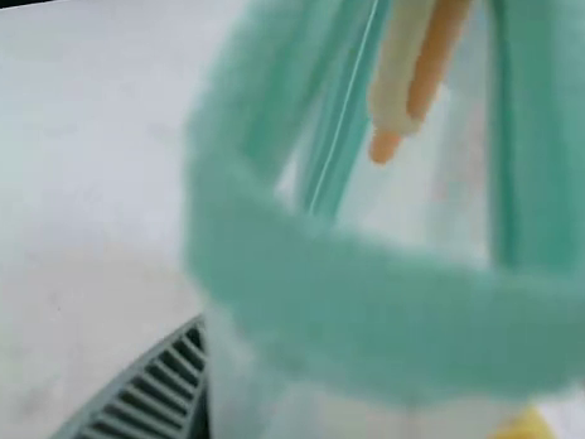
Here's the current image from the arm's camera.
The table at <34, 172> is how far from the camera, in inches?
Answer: 12 in
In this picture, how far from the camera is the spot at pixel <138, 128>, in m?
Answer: 0.34 m
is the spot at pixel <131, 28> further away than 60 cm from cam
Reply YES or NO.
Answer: NO
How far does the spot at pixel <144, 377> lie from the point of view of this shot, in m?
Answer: 0.10 m
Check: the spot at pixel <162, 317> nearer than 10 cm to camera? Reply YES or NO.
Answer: NO
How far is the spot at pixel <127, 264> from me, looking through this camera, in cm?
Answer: 28 cm
